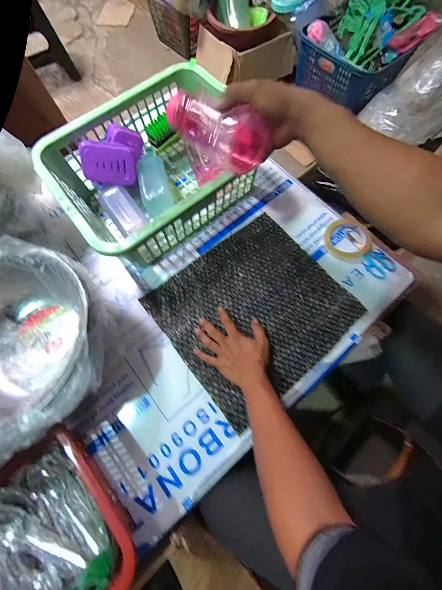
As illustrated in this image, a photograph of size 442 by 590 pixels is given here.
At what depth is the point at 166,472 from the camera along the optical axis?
398 mm

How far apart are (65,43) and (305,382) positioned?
2099 mm

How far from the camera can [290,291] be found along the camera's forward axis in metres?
0.502

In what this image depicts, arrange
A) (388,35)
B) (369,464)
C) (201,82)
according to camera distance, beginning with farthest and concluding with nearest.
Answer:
1. (388,35)
2. (369,464)
3. (201,82)

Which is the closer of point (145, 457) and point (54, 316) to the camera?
point (145, 457)

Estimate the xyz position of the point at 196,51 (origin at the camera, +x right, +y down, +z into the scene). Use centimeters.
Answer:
(-12.7, -128.8, 124.6)

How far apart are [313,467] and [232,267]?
37.1 cm

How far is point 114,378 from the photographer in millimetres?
453

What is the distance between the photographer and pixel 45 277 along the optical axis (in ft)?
1.286

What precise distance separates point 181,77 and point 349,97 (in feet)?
3.306

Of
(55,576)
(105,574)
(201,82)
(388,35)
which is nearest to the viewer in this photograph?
(105,574)

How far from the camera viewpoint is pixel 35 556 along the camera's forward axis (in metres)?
0.342

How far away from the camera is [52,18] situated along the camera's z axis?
4.624 ft

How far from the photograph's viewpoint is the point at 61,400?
30.7 centimetres

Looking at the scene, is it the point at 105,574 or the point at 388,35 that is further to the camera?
the point at 388,35

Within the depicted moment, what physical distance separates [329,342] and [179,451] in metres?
0.343

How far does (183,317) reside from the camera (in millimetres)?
488

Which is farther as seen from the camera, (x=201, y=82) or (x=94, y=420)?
(x=201, y=82)

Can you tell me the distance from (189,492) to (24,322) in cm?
42.3

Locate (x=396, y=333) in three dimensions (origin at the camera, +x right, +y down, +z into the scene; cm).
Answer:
(36.7, 7.9, 49.1)

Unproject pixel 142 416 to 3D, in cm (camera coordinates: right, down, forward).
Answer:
(-14.3, 22.0, 42.7)

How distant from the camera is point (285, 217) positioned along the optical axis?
565 mm

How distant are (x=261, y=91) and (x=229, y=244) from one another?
0.290 metres
